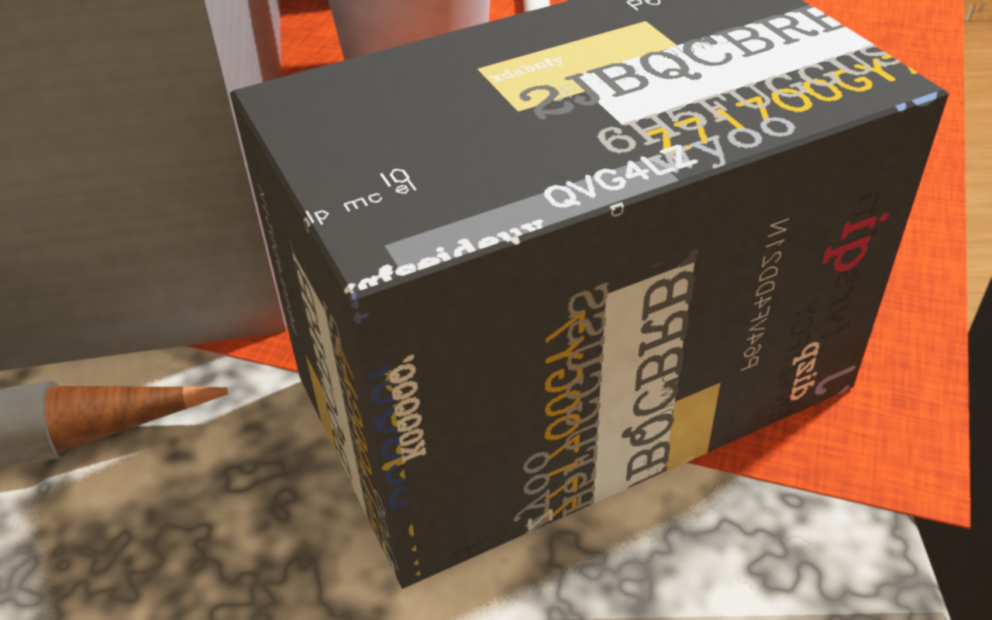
> Looking at this photo, what's the depth of the spot at pixel 824,423?
Options: 5.6 cm | 23.8 cm | 2.7 cm | 11.5 cm
23.8 cm
> What's the depth of the spot at pixel 929,108 in this frame?
Options: 18.8 cm | 13.3 cm
18.8 cm
> How far back from the lens is the box at 578,248?
Options: 8.1 cm | 16.8 cm | 4.0 cm | 34.5 cm
16.8 cm
> Which of these two is further from the camera: the spot at pixel 652,5, the spot at pixel 535,211?
Options: the spot at pixel 652,5 | the spot at pixel 535,211
the spot at pixel 652,5
> Report the depth value at the spot at pixel 961,543.
Options: 94.3 cm | 46.7 cm
94.3 cm
> At what distance from the camera does the spot at pixel 58,291 appear?
Options: 7.2 cm | 24.5 cm | 13.3 cm
24.5 cm
